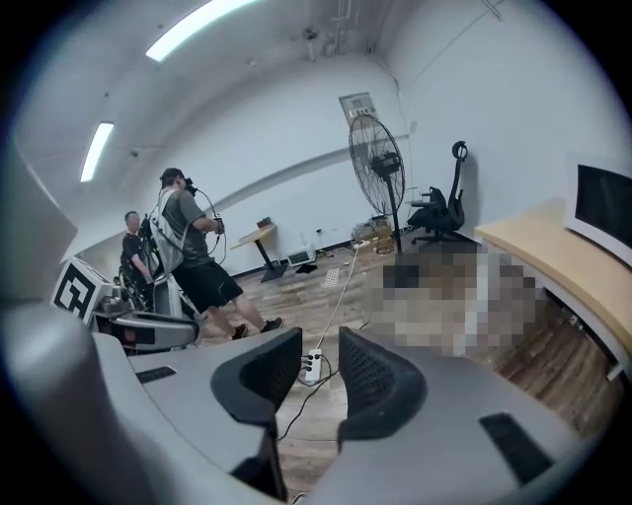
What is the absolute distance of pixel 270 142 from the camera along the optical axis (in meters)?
2.01

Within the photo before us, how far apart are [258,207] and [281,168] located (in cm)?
78.7

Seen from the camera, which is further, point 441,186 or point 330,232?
point 330,232

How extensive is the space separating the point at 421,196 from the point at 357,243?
54.36 inches

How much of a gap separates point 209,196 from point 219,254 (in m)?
1.23

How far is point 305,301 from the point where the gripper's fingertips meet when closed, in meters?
1.65

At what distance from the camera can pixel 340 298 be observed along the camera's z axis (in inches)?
60.67

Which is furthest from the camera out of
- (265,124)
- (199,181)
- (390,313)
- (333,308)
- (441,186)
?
(199,181)

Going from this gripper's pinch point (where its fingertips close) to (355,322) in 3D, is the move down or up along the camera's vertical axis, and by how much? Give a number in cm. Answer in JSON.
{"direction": "down", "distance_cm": 52.7}

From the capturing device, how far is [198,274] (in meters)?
0.92

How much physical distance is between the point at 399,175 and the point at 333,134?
1487 millimetres

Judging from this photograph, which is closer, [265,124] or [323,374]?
[323,374]

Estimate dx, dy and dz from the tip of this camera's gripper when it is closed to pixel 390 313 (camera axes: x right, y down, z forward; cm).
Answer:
(60.2, 44.5, 104.8)

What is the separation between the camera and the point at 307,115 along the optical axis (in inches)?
72.54

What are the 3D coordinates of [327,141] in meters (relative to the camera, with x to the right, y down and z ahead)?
(0.122, -1.726, 2.010)

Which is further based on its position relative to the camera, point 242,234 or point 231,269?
point 231,269

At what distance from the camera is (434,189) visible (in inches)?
62.65

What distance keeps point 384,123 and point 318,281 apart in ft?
8.70

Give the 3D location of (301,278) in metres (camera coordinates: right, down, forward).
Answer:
(-0.257, 0.363, 2.177)

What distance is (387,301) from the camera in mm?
1283

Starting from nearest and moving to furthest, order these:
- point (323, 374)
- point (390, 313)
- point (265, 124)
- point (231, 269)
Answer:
point (323, 374)
point (390, 313)
point (265, 124)
point (231, 269)

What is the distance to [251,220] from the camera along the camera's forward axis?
101.30 inches

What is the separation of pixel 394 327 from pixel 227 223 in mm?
3026

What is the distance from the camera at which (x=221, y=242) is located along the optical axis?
9.178 feet

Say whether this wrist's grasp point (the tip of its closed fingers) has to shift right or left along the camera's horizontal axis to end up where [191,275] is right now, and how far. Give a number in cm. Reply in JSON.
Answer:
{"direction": "left", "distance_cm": 91.6}

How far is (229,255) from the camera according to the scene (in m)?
2.93

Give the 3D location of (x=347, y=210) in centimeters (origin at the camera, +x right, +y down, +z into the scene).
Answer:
(46.8, -73.1, 247.9)
